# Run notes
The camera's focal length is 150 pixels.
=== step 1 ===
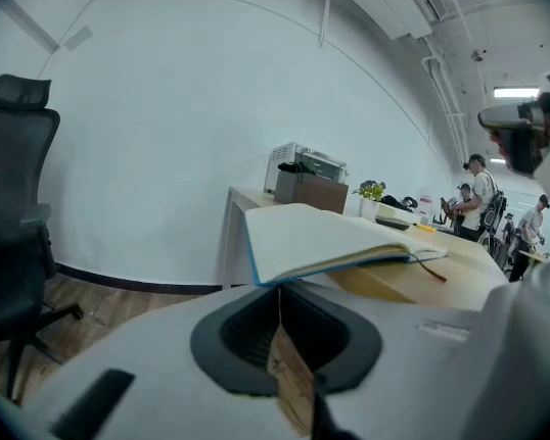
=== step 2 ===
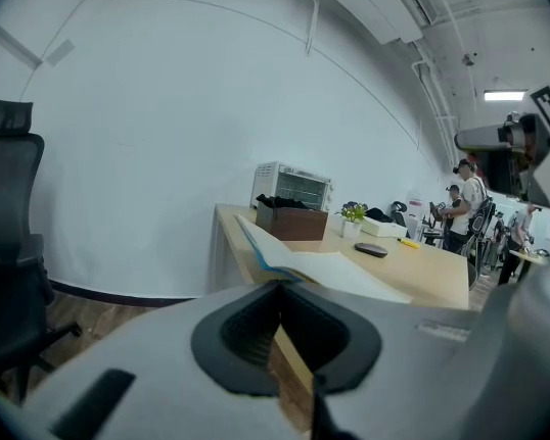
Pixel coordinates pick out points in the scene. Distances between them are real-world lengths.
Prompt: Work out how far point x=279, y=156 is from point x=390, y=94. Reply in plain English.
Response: The distance separating point x=279, y=156 and point x=390, y=94 is roughly 1.920 m.

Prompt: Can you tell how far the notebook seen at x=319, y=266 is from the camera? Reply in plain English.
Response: The image puts the notebook seen at x=319, y=266 at a depth of 0.282 m.

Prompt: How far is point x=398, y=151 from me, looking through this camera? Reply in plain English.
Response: From where the picture was taken, point x=398, y=151 is about 1.622 m away.

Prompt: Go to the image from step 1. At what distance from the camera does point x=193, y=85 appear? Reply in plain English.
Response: The estimated depth of point x=193, y=85 from the camera is 0.593 m.

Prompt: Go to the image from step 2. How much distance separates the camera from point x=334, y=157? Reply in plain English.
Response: Looking through the camera, point x=334, y=157 is about 1.147 m away.

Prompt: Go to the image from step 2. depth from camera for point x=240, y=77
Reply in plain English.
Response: The range from the camera to point x=240, y=77 is 0.685 m.

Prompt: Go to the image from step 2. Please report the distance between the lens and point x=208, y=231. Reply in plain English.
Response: Relative to the camera, point x=208, y=231 sits at a depth of 0.869 m.

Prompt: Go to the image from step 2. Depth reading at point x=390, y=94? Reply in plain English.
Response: The camera sees point x=390, y=94 at a depth of 1.324 m.

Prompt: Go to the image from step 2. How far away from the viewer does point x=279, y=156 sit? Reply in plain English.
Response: Along the camera's viewing axis, point x=279, y=156 is 0.941 m out.

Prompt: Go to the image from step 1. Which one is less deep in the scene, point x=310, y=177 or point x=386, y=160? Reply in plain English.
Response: Weighing point x=310, y=177 against point x=386, y=160 for camera distance, the nearer is point x=310, y=177.

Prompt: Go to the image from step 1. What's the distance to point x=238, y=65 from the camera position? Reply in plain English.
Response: Point x=238, y=65 lies at roughly 0.638 m from the camera.

